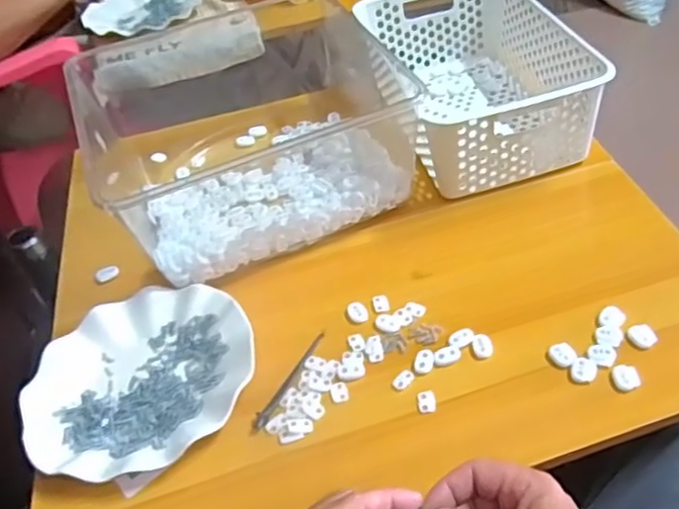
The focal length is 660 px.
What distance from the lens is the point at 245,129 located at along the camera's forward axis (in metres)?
0.85

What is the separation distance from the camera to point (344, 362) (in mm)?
573

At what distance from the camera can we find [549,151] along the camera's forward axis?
0.67 m

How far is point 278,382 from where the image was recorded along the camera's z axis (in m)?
0.56

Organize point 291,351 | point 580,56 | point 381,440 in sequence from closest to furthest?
point 381,440, point 291,351, point 580,56

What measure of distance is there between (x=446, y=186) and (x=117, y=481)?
400mm

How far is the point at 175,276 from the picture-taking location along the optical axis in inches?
25.05

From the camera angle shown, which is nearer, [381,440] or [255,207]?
[381,440]

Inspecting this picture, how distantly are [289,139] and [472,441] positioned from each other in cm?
46.0

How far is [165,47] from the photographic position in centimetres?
104.8

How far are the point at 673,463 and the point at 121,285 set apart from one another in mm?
539

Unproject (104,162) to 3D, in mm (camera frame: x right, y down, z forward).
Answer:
(-267, -107, 802)

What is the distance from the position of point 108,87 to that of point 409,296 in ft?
2.11

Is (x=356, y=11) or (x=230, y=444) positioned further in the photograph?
(x=356, y=11)

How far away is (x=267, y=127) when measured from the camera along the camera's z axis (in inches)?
33.47

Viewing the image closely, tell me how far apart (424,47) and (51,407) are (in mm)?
610

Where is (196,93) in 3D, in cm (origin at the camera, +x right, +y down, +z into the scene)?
(-19.8, -22.8, 96.1)

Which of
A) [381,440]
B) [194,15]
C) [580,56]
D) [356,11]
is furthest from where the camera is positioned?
[194,15]

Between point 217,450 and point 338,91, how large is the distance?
19.42 inches

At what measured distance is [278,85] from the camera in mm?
1272

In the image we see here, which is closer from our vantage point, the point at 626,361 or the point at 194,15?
the point at 626,361

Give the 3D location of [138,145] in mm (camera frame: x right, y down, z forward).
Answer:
(-235, -130, 823)

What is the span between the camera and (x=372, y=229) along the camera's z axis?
68.1cm
